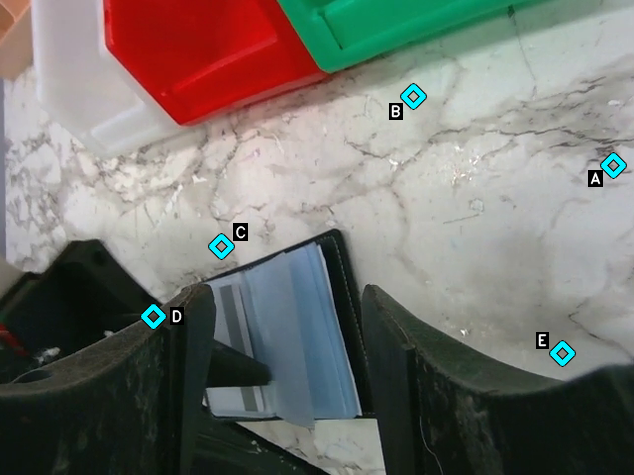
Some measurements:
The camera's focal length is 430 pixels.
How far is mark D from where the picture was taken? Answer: Approx. 10.7 cm
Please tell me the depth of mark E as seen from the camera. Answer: Approx. 17.8 cm
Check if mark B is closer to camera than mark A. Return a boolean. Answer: False
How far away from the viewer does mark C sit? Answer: Approx. 31.1 cm
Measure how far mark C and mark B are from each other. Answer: Approx. 17.0 cm
